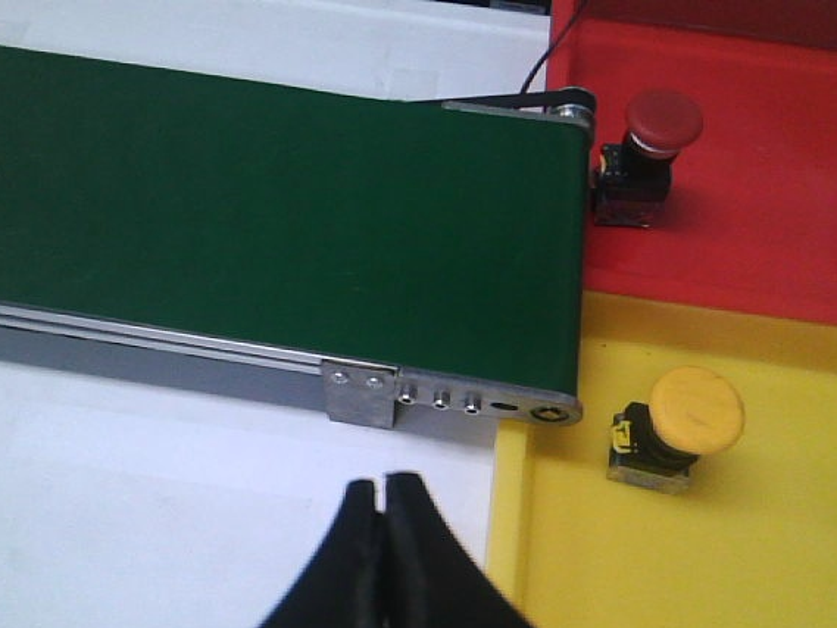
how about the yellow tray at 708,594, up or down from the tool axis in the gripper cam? Move the hand down.
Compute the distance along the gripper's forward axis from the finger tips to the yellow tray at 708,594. 17.4 centimeters from the fingertips.
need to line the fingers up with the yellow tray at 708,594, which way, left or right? Right, no doubt.
